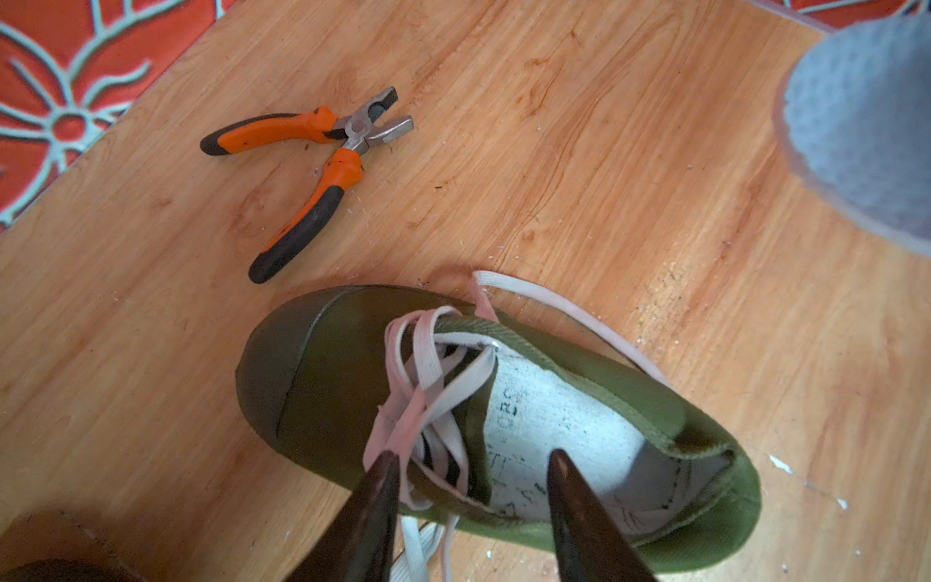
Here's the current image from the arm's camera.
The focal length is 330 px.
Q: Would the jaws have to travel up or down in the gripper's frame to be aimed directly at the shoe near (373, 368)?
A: down
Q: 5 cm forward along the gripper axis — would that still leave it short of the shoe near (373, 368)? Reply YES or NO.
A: YES
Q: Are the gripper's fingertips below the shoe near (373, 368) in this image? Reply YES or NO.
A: YES
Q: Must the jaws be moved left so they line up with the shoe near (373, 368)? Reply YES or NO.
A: YES
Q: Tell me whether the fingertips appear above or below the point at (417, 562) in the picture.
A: above
